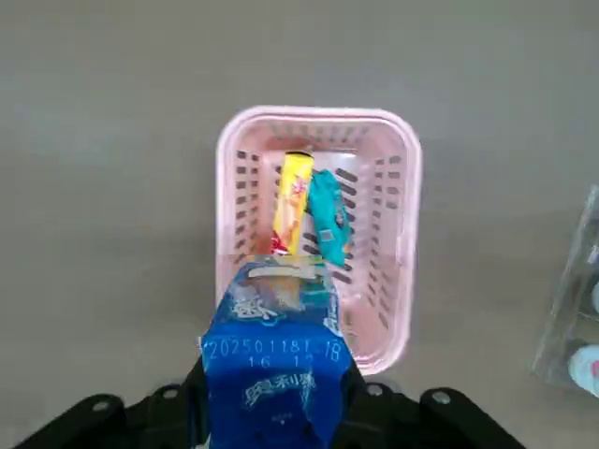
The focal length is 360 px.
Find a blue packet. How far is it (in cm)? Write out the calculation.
Location: (275, 353)
Opposite edges: (202, 352), (349, 352)
Apparent size = 349 - 202 = 147 px
Actual size ~ 5.1 cm
Depth = focal length * actual size / apparent size = 360 * 5.1 / 147 = 12.5 cm
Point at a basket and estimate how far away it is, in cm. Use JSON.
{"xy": [369, 147], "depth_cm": 46.0}
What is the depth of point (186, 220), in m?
0.520
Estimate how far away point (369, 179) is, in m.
0.497
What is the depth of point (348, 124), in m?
0.363
